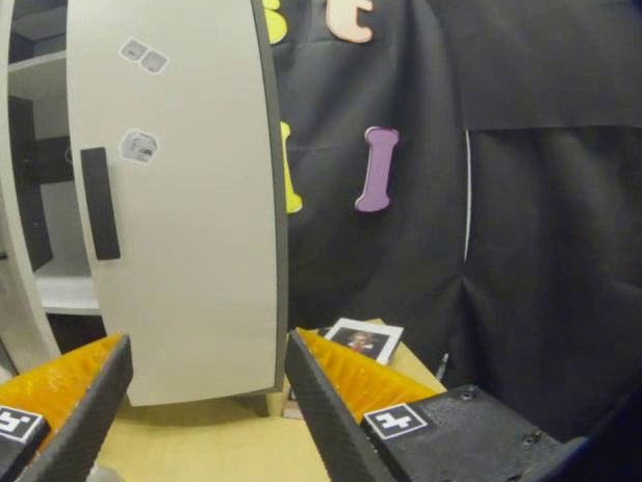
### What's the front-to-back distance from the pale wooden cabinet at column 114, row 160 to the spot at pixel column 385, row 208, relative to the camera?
Close to 0.694 metres.

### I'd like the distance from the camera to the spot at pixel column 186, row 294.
Close to 0.380 metres.

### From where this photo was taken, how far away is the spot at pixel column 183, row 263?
0.366 metres or so.

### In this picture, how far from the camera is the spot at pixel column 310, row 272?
0.982 metres, roughly.

